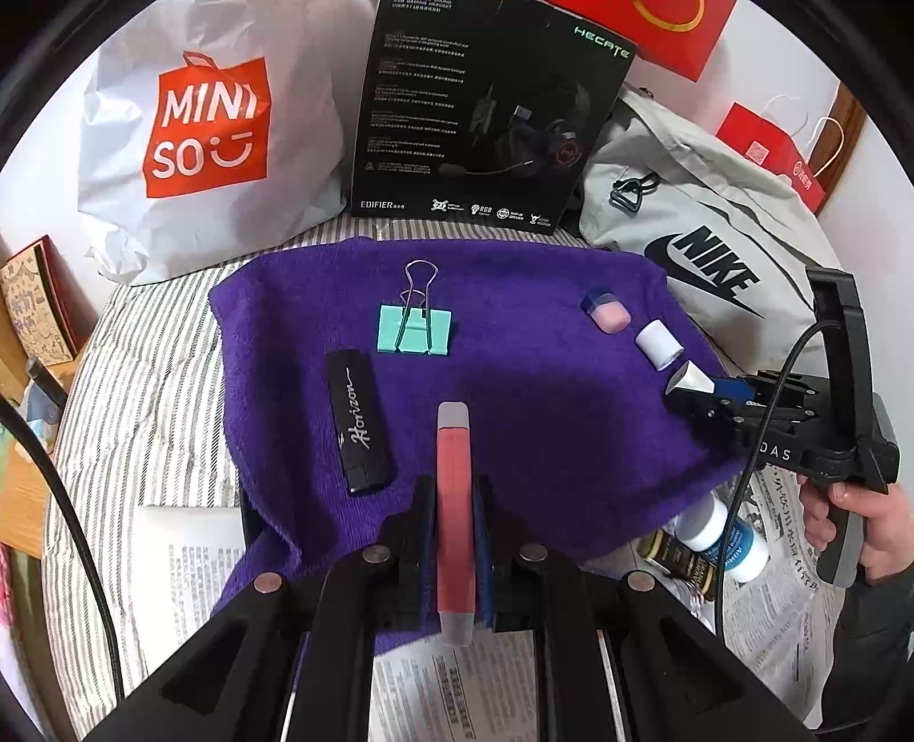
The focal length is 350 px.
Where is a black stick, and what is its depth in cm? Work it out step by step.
Pixel: (360, 420)
Edge pixels: (334, 426), (382, 416)
Apparent size = √((382 − 334)² + (426 − 416)²) = 49 px
True size ≈ 2.5 cm
Depth = focal length × true size / apparent size = 350 × 2.5 / 49 = 17.9 cm
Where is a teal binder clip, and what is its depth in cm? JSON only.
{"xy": [415, 331], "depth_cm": 19.9}
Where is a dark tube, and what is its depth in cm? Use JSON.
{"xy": [680, 557], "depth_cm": 16.1}
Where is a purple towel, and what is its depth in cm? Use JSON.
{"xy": [543, 411], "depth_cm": 20.3}
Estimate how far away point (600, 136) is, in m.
0.250
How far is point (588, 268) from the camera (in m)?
0.264
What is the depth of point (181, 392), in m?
0.164
